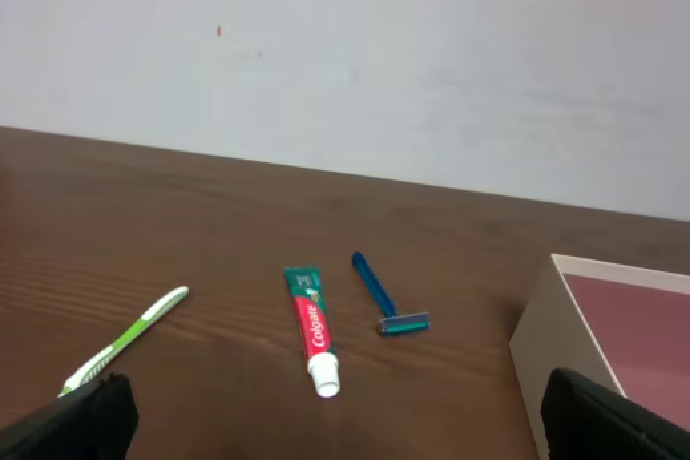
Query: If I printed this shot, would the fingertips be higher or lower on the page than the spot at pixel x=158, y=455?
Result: higher
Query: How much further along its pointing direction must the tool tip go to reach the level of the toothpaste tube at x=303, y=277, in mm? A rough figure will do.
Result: 263
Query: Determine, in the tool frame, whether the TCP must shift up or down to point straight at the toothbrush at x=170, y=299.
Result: down
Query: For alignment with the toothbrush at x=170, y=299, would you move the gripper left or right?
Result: left
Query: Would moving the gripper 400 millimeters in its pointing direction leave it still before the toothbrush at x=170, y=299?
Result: no
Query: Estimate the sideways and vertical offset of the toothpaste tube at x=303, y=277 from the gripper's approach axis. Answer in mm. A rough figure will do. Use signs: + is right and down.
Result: [-23, 127]
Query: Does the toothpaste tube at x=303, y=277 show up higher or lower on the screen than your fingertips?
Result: higher
